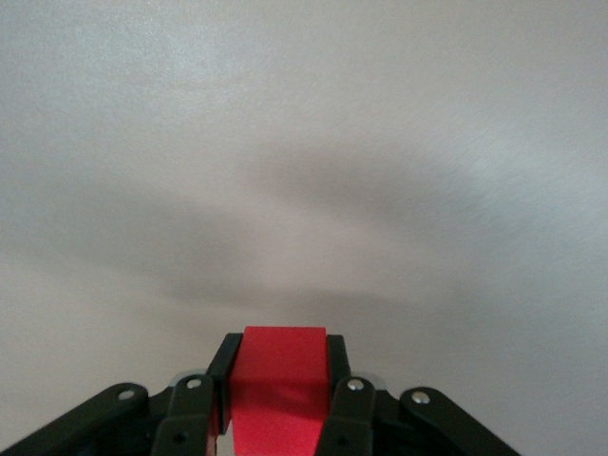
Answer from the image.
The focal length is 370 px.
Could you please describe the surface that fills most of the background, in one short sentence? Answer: It is a plain, pale grey surface with soft shadows and a slight sheen.
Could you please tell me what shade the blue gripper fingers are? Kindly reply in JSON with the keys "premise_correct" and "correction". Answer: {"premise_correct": false, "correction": "The gripper fingers are black, not blue."}
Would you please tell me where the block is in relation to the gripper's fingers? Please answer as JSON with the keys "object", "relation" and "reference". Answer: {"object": "block", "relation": "between", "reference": "the two gripper fingers"}
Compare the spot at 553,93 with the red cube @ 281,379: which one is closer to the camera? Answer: the red cube @ 281,379
